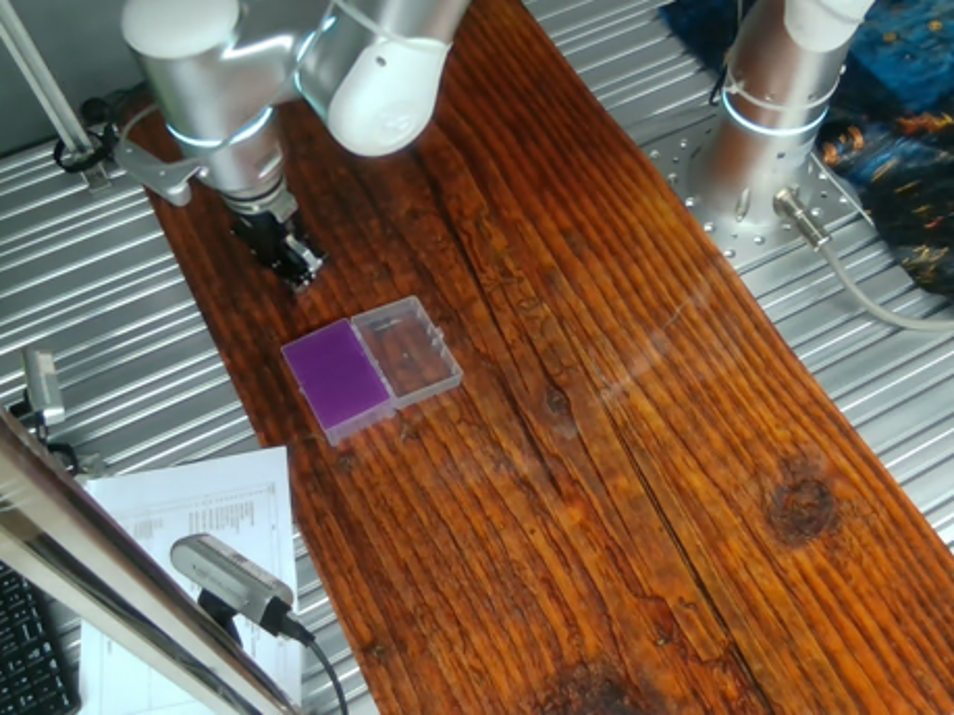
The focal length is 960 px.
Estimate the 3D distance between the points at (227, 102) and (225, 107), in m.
0.004
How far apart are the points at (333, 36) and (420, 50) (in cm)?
7.7
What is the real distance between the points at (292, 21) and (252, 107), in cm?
10.0
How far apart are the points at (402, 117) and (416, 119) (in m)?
0.017
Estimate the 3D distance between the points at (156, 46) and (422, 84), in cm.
21.3
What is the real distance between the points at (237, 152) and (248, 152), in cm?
1.0
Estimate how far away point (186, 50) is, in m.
0.776
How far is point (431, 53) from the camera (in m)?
0.783
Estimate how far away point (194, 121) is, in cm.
84.6
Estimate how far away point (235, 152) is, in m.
0.892
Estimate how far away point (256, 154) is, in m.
0.908
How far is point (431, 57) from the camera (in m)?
0.787
